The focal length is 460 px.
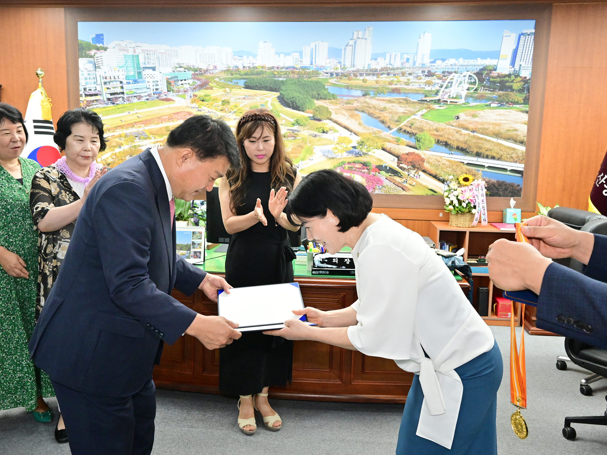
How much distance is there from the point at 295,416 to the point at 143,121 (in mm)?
4000

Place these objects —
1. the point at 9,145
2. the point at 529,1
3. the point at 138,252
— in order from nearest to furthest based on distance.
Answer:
the point at 138,252
the point at 9,145
the point at 529,1

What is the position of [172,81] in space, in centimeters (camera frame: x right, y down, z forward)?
(-155, -173, 538)

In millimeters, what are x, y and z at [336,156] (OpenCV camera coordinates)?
(374, -817, 5311)

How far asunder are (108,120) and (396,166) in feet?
11.3

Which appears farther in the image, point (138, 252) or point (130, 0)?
point (130, 0)

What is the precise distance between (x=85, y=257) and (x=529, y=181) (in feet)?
16.0

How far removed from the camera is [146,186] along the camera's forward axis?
1.43 meters

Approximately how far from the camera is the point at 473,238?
515 cm

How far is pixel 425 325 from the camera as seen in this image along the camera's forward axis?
4.66 ft

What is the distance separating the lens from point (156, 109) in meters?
5.42

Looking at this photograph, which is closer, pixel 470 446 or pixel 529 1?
pixel 470 446

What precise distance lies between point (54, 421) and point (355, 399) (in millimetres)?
1843

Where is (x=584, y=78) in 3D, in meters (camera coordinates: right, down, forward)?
(2.94, -1.56, 4.93)

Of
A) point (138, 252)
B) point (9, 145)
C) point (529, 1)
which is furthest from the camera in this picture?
point (529, 1)

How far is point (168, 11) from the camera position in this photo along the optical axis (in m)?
5.19

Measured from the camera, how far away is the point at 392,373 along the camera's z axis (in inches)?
115

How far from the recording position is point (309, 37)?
17.0 ft

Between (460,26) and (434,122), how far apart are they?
1.04m

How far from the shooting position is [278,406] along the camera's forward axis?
2.98 m

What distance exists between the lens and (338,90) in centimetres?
525

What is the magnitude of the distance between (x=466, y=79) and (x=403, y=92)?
26.5 inches
